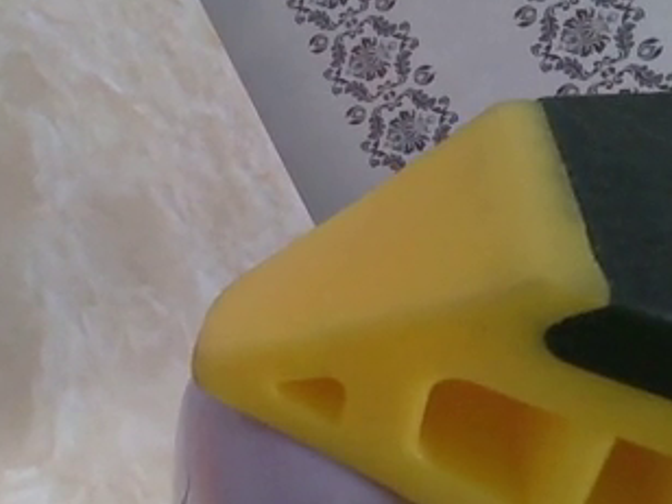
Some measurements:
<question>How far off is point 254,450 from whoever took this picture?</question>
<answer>approx. 7.3 cm</answer>
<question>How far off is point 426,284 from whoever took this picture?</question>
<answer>approx. 6.5 cm</answer>
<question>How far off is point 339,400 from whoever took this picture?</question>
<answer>approx. 7.2 cm</answer>
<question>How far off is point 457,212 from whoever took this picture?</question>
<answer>approx. 7.1 cm</answer>
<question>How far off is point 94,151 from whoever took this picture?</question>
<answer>approx. 36.1 cm</answer>
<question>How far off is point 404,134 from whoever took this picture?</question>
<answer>approx. 62.5 cm</answer>
